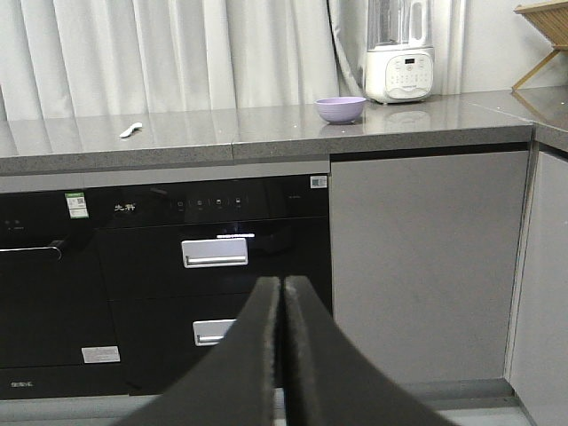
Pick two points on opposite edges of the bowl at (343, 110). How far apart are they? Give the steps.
Physical span ≈ 11.5 cm
Endpoints: (317, 110), (362, 110)
Span in pixels = 362 − 317 = 45 px
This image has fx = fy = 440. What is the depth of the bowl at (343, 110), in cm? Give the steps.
Depth = focal length × physical span / span in pixels = 440 × 11.5 / 45 = 112.4 cm
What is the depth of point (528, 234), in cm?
108.1
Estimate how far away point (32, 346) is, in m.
1.23
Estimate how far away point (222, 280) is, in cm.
116.4
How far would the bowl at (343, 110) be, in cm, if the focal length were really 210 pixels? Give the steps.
Depth = focal length × physical span / span in pixels = 210 × 11.5 / 45 = 53.7 cm
